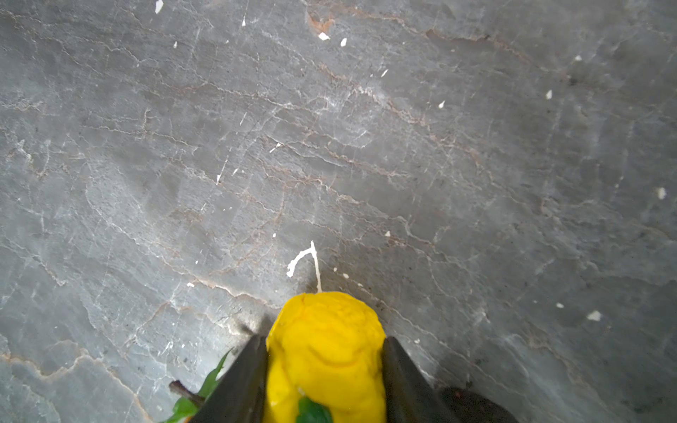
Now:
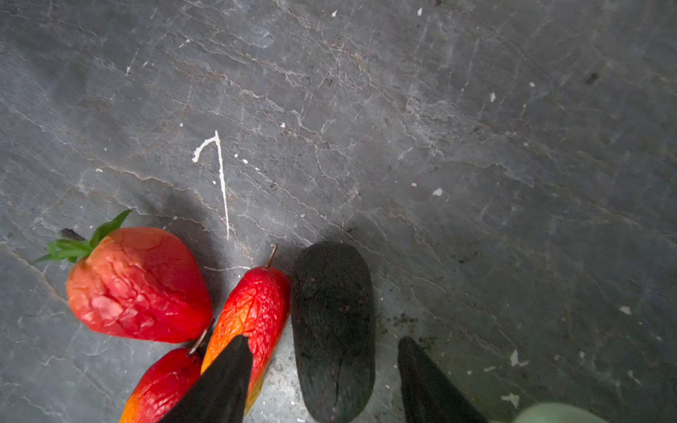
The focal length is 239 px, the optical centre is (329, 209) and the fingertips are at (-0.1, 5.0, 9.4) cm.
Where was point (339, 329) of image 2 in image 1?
out of view
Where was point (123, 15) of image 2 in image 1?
[213, 123]
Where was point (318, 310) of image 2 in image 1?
out of view
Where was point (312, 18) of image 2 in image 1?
[416, 112]
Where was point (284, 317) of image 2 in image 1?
out of view
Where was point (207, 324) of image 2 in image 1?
out of view
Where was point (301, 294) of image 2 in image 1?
out of view
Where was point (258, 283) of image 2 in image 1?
out of view
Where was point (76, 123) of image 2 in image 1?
[168, 235]
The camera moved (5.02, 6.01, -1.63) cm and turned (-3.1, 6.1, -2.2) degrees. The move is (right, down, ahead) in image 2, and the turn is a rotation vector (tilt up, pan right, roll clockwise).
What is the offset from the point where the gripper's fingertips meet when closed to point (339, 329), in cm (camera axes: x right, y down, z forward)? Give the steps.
Match in image 1: out of view, so can't triangulate
Estimated depth ~ 12.2 cm
Right of the camera ~ 0.6 cm
Down from the camera ~ 5.8 cm
Offset = (right, down, depth) - fingertips = (0.6, 5.8, 12.2) - (-0.1, 5.0, 9.4) = (0.7, 0.8, 2.8) cm
Is that point where the fingertips would close? no
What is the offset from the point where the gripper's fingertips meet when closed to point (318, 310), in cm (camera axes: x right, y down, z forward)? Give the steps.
Match in image 1: out of view, so can't triangulate
Estimated depth ~ 12.4 cm
Right of the camera ~ -0.5 cm
Down from the camera ~ 4.9 cm
Offset = (right, down, depth) - fingertips = (-0.5, 4.9, 12.4) - (-0.1, 5.0, 9.4) = (-0.4, -0.1, 3.0) cm
Is that point where the fingertips would close? no
